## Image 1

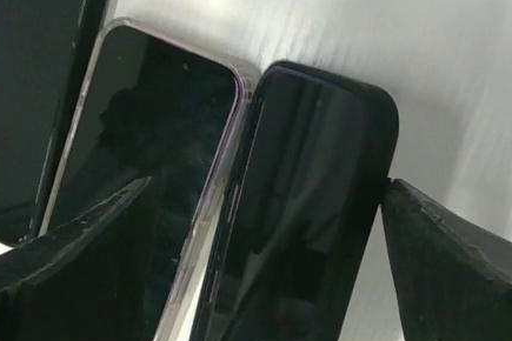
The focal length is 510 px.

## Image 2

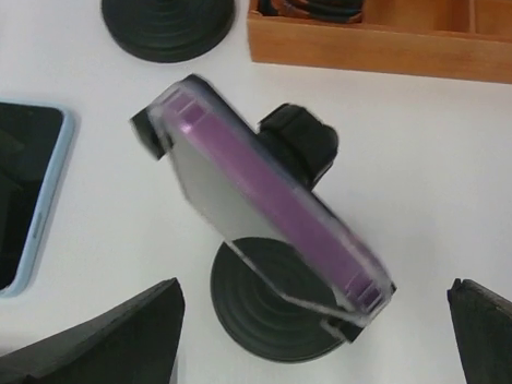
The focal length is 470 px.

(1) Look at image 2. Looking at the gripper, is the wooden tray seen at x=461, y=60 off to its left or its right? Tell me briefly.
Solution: right
